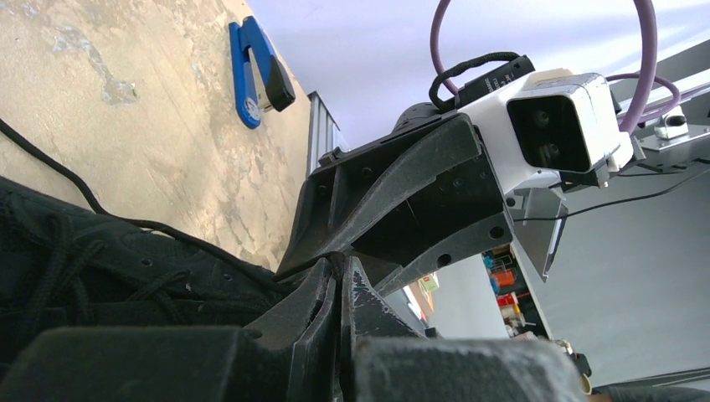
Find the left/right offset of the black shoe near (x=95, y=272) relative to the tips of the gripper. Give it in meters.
left: 0.123 meters
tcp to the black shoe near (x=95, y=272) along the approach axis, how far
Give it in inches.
0.5 inches
